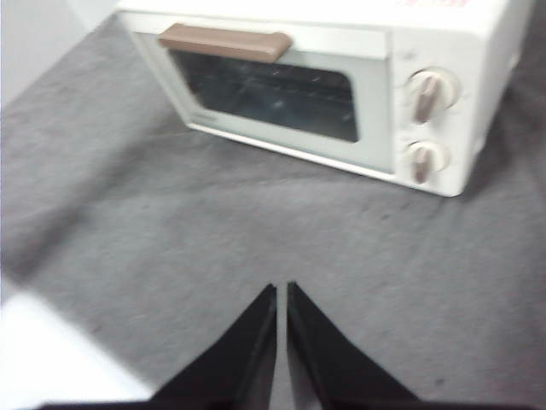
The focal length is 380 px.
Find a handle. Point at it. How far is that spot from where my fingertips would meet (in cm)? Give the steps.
Where the fingertips would meet: pixel (282, 296), depth ≈ 12.3 cm
Handle: pixel (224, 43), depth ≈ 33.8 cm
Forward = object depth - fingertip depth = 33.8 - 12.3 = 21.5 cm
Right of the fingertips ≈ -4.9 cm
Down from the fingertips ≈ -17.0 cm
Total distance = √(forward² + right² + down²) = √(21.5² + (-4.9)² + (-17.0)²) = 27.8 cm
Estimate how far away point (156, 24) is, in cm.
40.3
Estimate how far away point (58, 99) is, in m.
0.728
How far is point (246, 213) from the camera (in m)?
0.462
